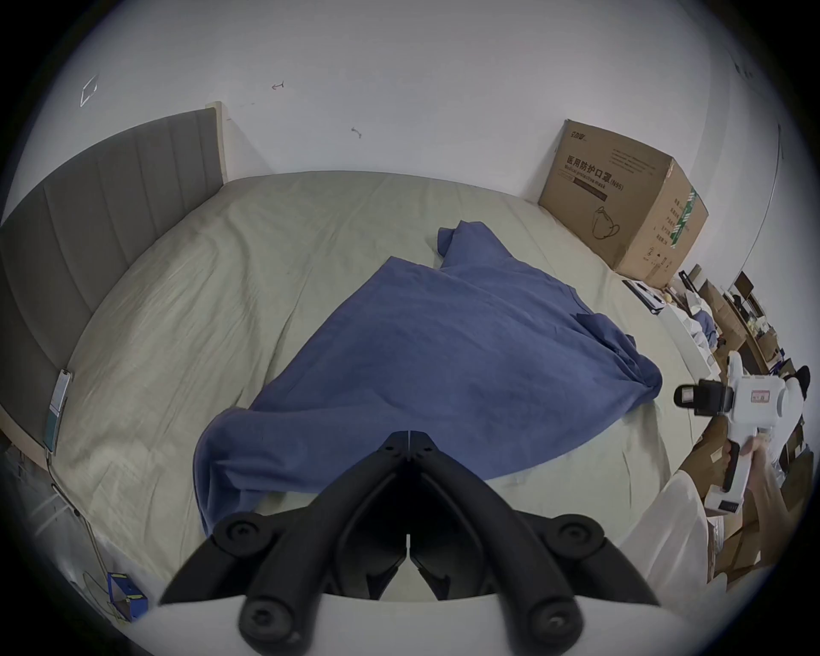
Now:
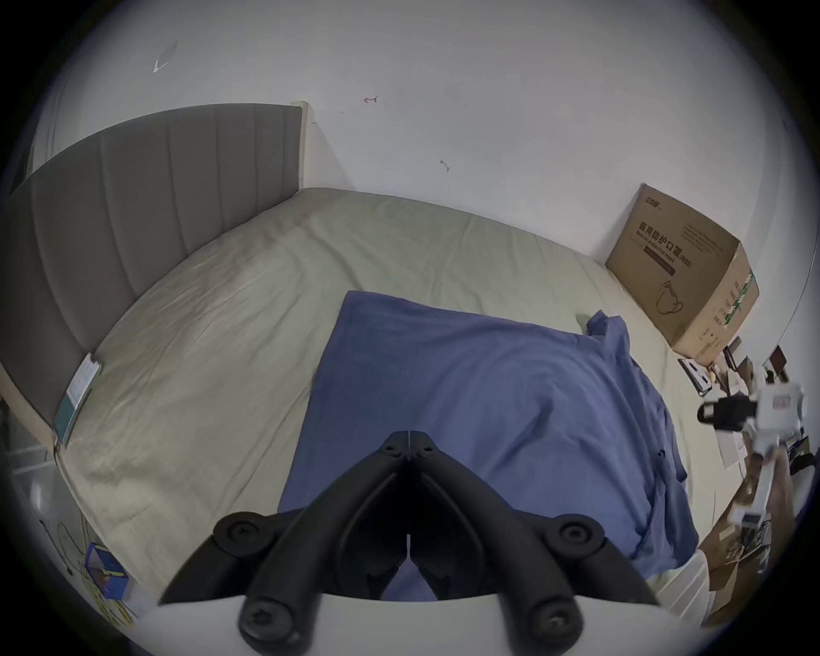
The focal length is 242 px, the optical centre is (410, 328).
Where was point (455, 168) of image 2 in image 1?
[366, 133]
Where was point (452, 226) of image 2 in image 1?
[363, 187]
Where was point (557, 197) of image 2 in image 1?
[475, 143]
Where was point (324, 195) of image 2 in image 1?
[245, 184]
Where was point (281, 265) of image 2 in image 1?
[201, 252]
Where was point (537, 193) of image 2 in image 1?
[453, 143]
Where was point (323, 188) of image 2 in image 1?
[246, 178]
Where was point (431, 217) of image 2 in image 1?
[344, 183]
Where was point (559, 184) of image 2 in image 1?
[475, 131]
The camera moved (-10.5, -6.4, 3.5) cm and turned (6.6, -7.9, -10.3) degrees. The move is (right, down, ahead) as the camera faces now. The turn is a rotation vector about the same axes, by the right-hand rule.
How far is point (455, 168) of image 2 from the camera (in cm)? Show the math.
In image 1: (366, 133)
Lens distortion: too large to triangulate
Estimated depth ≈ 80.9 cm
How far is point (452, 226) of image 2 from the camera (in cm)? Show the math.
In image 1: (363, 187)
Lens distortion: too large to triangulate
Estimated depth ≈ 70.6 cm
